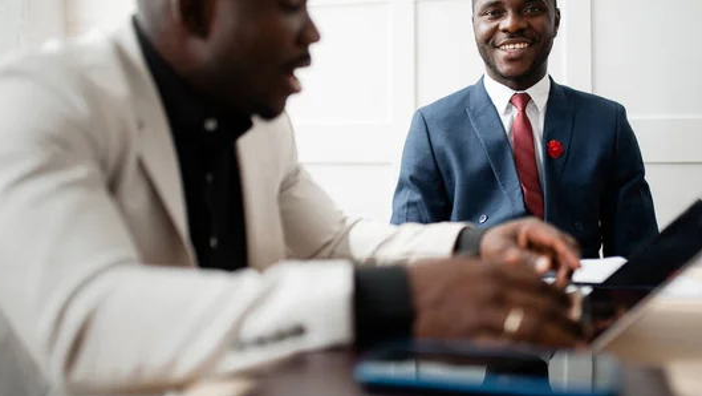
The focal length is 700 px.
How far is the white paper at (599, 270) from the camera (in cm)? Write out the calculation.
Endpoints: (572, 282), (626, 259)
True size ≈ 9.2 cm
Apparent size = √((626 - 572)² + (282 - 259)²) = 59 px
Depth = focal length · true size / apparent size = 700 · 9.2 / 59 = 109.2 cm
